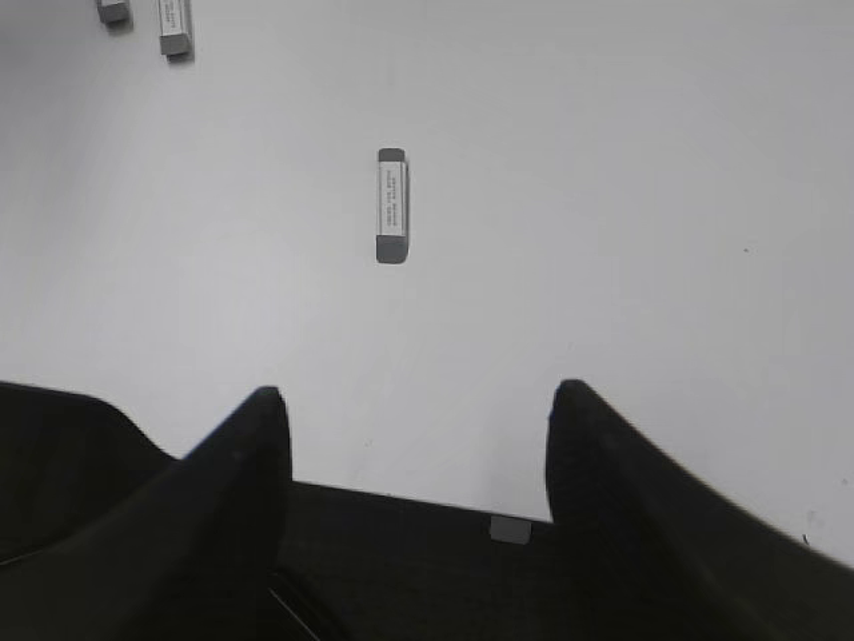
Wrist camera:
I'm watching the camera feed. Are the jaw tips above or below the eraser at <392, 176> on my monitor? Below
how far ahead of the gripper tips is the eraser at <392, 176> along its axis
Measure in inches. 9.9 in
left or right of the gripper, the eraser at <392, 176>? Left
